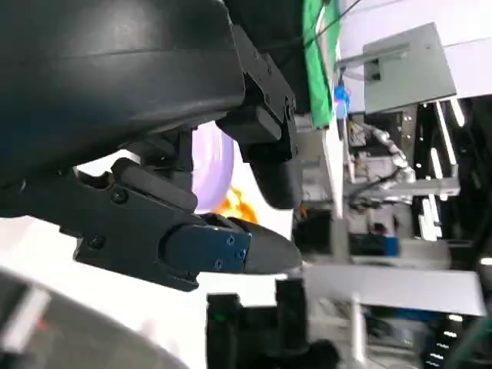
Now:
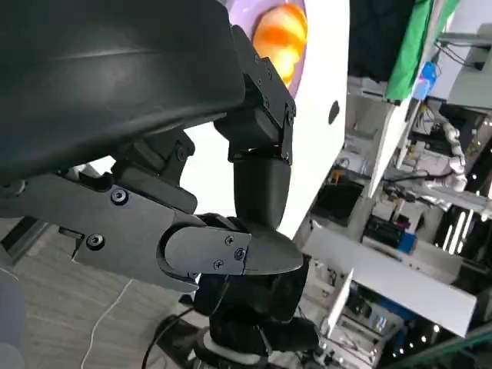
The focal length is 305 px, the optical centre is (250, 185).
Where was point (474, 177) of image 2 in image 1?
[419, 165]
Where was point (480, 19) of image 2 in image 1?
[361, 41]
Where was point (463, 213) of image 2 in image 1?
[424, 200]
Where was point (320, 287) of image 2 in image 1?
[334, 325]
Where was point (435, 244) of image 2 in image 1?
[417, 238]
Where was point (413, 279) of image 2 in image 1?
[413, 278]
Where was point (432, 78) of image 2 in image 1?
[345, 97]
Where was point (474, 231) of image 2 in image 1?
[443, 211]
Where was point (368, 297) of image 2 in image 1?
[382, 314]
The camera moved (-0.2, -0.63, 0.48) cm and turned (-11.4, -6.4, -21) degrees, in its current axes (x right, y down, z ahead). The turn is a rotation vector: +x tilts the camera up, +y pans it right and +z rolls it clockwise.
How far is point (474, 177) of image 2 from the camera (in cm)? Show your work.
Match in image 1: (419, 165)
Lens distortion: small
With the camera's turn undone = (419, 165) rotated by (11.4, 6.4, 21) degrees = (476, 175)
Disparity in x = 476 - 474 = 2 px, too small to triangulate
Estimated depth ~ 412.4 cm
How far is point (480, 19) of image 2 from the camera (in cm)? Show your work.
Match in image 1: (361, 41)
Lens distortion: small
With the camera's turn undone = (361, 41) rotated by (11.4, 6.4, 21) degrees = (482, 15)
Disparity in y = 15 - 19 = -4 px, too small to triangulate
Estimated depth ~ 188.5 cm
